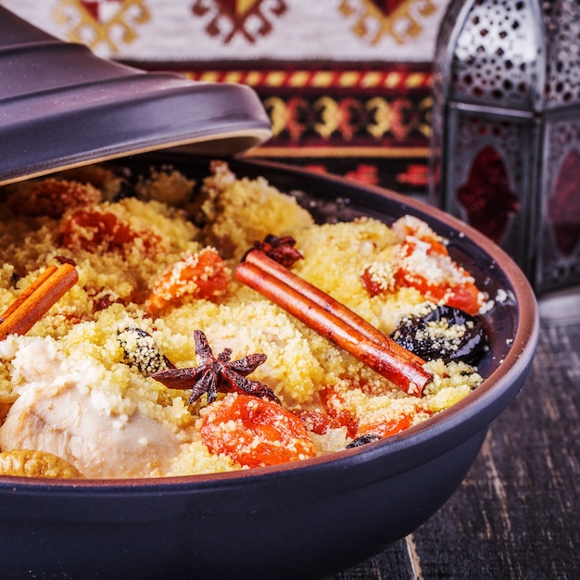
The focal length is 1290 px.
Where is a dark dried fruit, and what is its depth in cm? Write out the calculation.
Position in the image: (443, 335)
Edges: (395, 331), (486, 340)
Span in pixels = √((486 - 395)² + (340 - 331)²) = 91 px
True span ≈ 3.1 cm
Depth = focal length × true span / span in pixels = 1290 × 3.1 / 91 = 43.9 cm
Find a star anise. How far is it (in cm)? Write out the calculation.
Position in the image: (216, 373)
Edges: (152, 374), (272, 391)
Span in pixels = √((272 - 152)² + (391 - 374)²) = 121 px
True span ≈ 3.8 cm
Depth = focal length × true span / span in pixels = 1290 × 3.8 / 121 = 40.5 cm
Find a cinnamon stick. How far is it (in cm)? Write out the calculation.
Position in the image: (334, 321)
Edges: (245, 261), (426, 384)
Span in pixels = √((426 - 245)² + (384 - 261)²) = 219 px
True span ≈ 7.4 cm
Depth = focal length × true span / span in pixels = 1290 × 7.4 / 219 = 43.6 cm
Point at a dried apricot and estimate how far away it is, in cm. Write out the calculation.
Position in the image: (255, 432)
Edges: (202, 419), (315, 447)
Span in pixels = √((315 - 202)² + (447 - 419)²) = 116 px
True span ≈ 3.5 cm
Depth = focal length × true span / span in pixels = 1290 × 3.5 / 116 = 38.9 cm
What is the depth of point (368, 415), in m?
0.404
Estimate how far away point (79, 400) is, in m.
0.380
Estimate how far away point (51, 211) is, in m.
0.512
